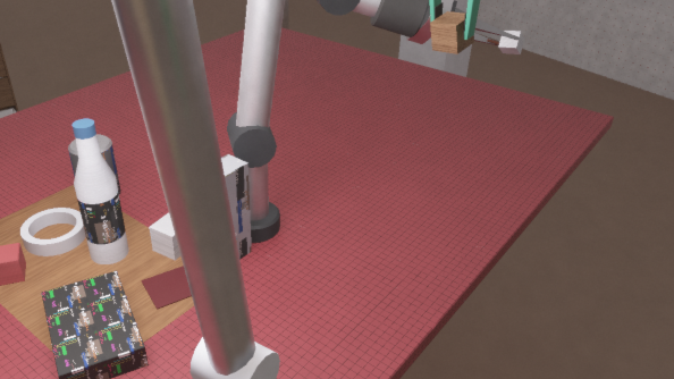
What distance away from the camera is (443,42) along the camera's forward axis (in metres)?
0.799

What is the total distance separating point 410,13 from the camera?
0.889 meters

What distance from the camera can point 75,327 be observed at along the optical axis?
2.468ft

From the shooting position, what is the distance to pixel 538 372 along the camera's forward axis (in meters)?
1.814

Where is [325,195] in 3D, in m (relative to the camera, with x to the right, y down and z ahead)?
(-0.023, 0.011, 1.102)

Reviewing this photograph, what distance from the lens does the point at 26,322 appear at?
80.0 cm

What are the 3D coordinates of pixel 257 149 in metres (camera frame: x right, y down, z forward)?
(-0.120, -0.060, 0.885)

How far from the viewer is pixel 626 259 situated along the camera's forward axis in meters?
2.284

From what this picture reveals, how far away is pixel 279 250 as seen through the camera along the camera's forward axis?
96.4cm

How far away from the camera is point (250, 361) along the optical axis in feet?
1.683

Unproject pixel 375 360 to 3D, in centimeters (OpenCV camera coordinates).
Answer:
(4.8, 22.1, 78.7)

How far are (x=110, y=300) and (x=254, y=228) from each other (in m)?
0.253

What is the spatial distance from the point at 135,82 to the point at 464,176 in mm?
918

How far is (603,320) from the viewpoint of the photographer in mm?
2012
